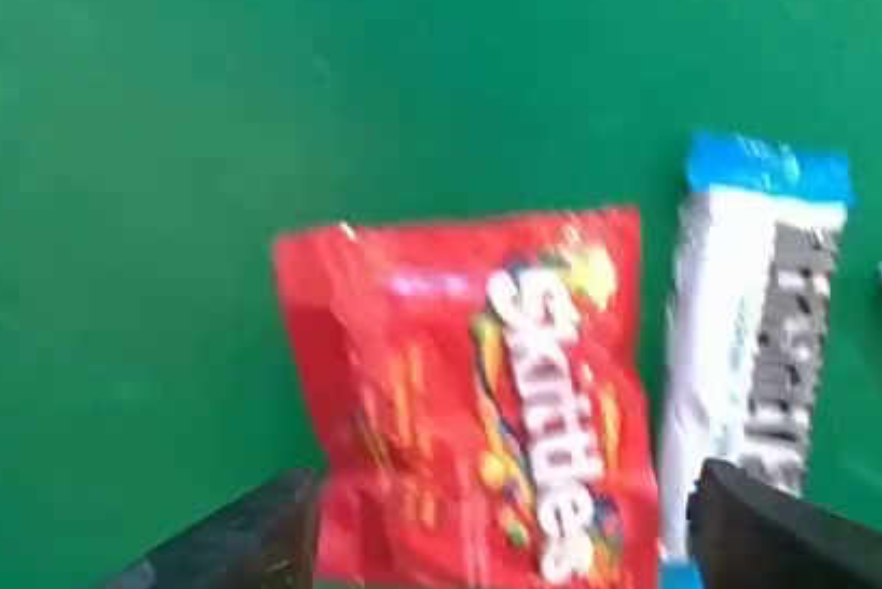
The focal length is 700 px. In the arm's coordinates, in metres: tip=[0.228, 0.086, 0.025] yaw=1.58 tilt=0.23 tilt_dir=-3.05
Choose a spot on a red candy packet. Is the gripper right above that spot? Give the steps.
Red candy packet: pixel (466, 417)
Spot straight below the gripper: (504, 461)
Offset right in the image ≈ -0.007 m
Offset up in the image ≈ 0.008 m
Image right, in the arm's axes = (cos(yaw), sin(yaw)) = (cos(1.58), sin(1.58)) = (-0.009, 1.000)
Image up, in the arm's axes = (-sin(yaw), cos(yaw)) = (-1.000, -0.009)
Move = offset right × image right + offset up × image up = -0.007 × (-0.009, 1.000) + 0.008 × (-1.000, -0.009) = (-0.008, -0.007) m
Goal = tip + move = (0.228, 0.086) + (-0.008, -0.007) = (0.220, 0.079) m
Length of the move = √((-0.008)² + (-0.007)²) = 0.011 m
Lined up (within 0.02 m)? 0.011 < 0.02, so yes
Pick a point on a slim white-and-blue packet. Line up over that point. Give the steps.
Slim white-and-blue packet: pixel (758, 341)
Spot straight below the gripper: (504, 461)
Offset right in the image ≈ 0.047 m
Offset up in the image ≈ 0.022 m
Image right, in the arm's axes = (cos(yaw), sin(yaw)) = (cos(1.58), sin(1.58)) = (-0.009, 1.000)
Image up, in the arm's axes = (-sin(yaw), cos(yaw)) = (-1.000, -0.009)
Move = offset right × image right + offset up × image up = 0.047 × (-0.009, 1.000) + 0.022 × (-1.000, -0.009) = (-0.022, 0.047) m
Goal = tip + move = (0.228, 0.086) + (-0.022, 0.047) = (0.206, 0.133) m
Length of the move = √((-0.022)² + 0.047²) = 0.052 m
Lined up before moving (within 0.02 m)? 0.052 ≥ 0.02, so no
